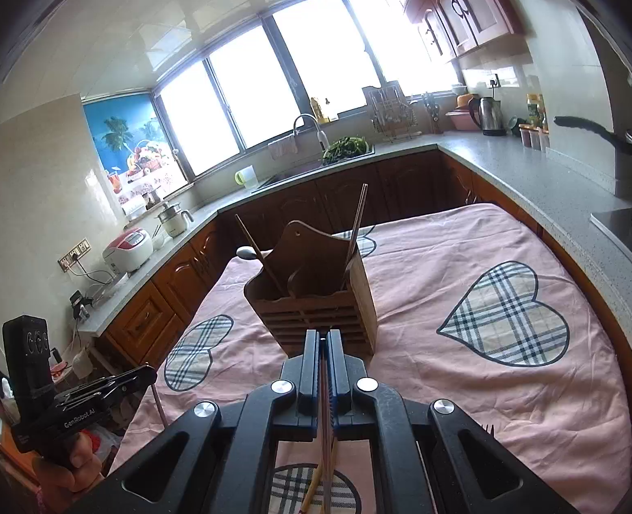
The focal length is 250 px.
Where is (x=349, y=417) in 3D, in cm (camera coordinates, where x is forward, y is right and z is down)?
(6.7, 1.1, 5.1)

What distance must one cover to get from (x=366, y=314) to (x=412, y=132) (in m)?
1.54

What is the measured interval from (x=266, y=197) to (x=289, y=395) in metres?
1.49

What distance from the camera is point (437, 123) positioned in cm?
132.2

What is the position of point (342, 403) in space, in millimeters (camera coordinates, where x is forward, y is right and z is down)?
(72, 9, 48)

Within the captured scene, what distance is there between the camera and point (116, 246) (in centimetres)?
103.3

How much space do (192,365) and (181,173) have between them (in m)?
2.34

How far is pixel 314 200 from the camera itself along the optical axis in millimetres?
1429

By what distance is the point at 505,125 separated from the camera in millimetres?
922

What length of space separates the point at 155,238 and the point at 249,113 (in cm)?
132.7

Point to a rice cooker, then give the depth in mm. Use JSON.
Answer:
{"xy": [129, 249], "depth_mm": 1060}

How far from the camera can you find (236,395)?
32.5 centimetres

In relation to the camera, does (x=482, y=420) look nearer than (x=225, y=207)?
Yes

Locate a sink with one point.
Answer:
(314, 164)

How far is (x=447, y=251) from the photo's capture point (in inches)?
17.08

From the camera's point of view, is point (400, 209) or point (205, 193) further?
point (205, 193)

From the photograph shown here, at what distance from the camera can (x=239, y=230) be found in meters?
1.63

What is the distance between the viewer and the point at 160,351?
975 millimetres

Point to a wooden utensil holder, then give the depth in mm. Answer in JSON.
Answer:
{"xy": [314, 302], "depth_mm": 290}

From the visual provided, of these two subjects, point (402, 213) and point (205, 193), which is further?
point (205, 193)
